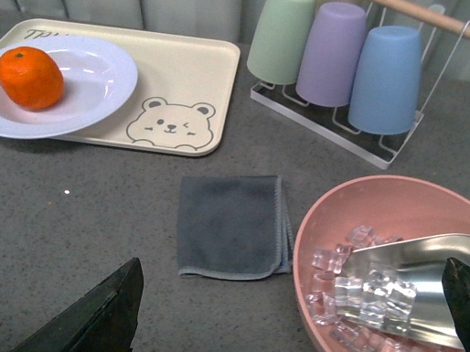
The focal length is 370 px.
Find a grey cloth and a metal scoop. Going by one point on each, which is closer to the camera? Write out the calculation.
Grey cloth: at (234, 236), depth ≈ 39.0 cm
Metal scoop: at (417, 259), depth ≈ 31.9 cm
Comparison: 31.9 < 39.0
Closer: metal scoop
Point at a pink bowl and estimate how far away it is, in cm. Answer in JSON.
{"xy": [410, 208], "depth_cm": 35.7}
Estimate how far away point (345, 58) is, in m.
0.421
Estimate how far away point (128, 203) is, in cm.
41.7
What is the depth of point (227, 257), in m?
0.374
